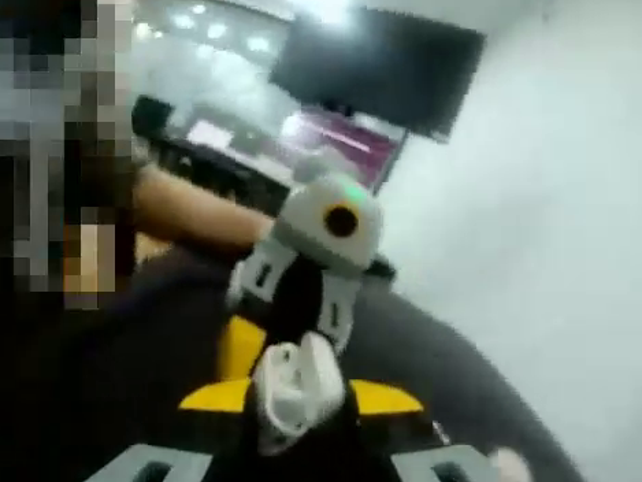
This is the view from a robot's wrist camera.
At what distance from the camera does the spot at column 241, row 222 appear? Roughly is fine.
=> 0.31 m
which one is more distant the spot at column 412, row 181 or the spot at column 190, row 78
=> The spot at column 190, row 78
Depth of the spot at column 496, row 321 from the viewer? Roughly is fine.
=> 0.68 m
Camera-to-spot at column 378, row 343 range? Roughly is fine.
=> 0.33 m
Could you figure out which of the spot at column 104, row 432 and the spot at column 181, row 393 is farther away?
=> The spot at column 181, row 393
